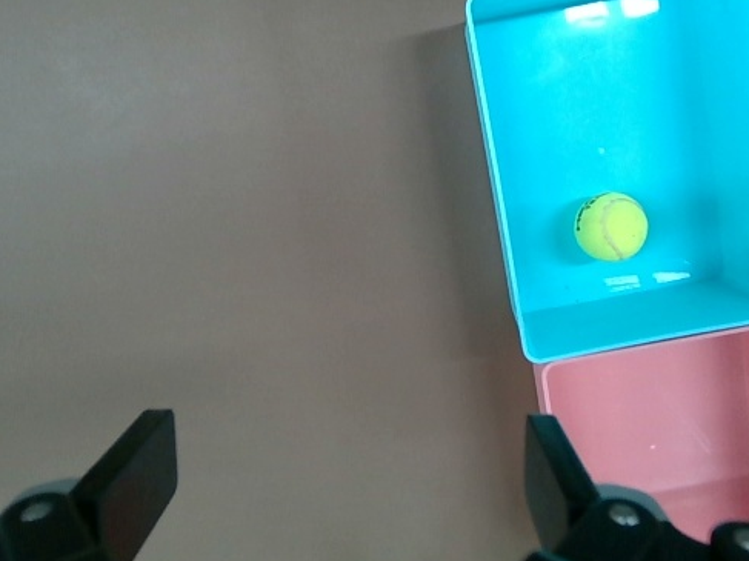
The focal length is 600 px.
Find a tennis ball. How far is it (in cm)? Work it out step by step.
Pixel: (611, 225)
Edges: (578, 239), (645, 216)
Size in pixels = √((645 - 578)² + (239 - 216)²) = 71 px
Physical size ≈ 6.3 cm
Depth = focal length × physical size / size in pixels = 600 × 6.3 / 71 = 53.2 cm
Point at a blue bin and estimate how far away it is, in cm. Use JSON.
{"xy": [637, 100], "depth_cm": 58.4}
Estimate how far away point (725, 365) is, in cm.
62.4
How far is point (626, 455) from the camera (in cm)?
64.1
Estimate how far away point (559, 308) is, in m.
0.615
